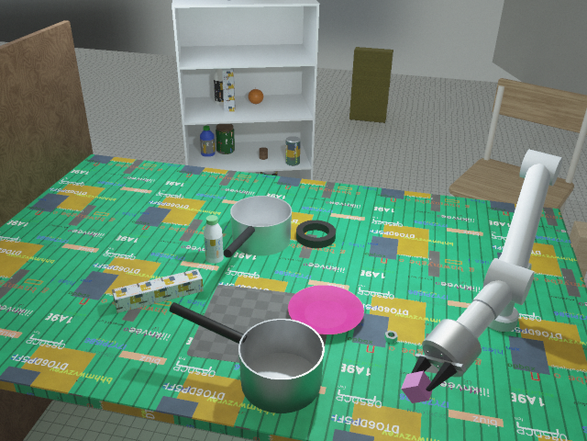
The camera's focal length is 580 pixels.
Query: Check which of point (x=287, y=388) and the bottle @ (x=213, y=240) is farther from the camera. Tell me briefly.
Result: Farther: the bottle @ (x=213, y=240)
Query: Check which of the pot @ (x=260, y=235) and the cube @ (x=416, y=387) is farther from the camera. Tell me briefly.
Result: Farther: the pot
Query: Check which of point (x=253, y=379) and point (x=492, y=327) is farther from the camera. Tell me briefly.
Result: Farther: point (x=492, y=327)
